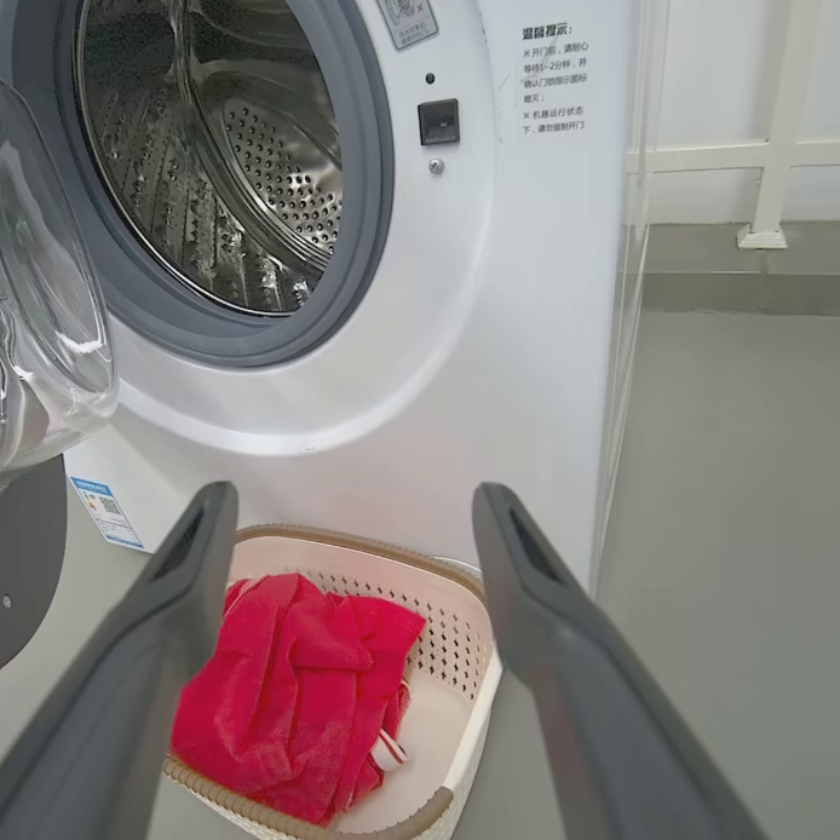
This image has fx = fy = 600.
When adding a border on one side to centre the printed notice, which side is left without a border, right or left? Left.
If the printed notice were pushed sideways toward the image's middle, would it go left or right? Left.
